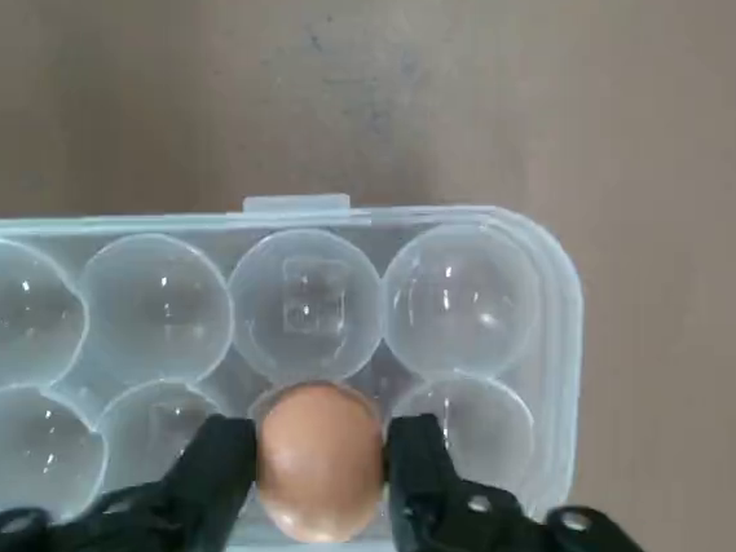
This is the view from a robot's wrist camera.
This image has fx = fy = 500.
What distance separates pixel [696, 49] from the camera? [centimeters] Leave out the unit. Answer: 17.0
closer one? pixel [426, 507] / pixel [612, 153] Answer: pixel [426, 507]
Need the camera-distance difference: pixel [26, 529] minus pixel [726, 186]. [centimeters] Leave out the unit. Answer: -9.5
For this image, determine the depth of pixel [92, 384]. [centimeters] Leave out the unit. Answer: 16.0
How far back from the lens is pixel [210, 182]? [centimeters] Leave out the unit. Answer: 17.5
